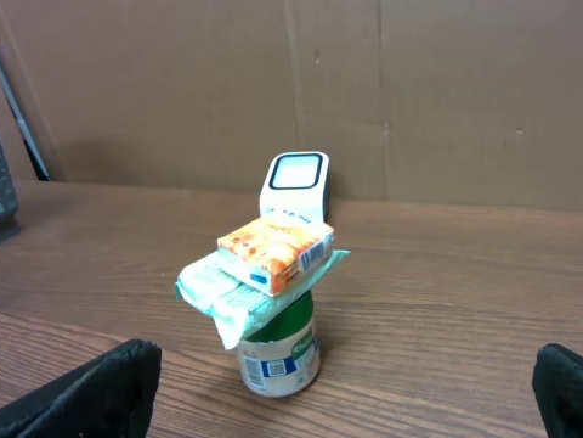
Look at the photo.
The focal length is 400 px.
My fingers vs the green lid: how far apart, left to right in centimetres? 4.1 cm to the left
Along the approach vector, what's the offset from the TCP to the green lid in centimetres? Approx. 16.0 cm
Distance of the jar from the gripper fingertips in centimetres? Approx. 21.7 cm
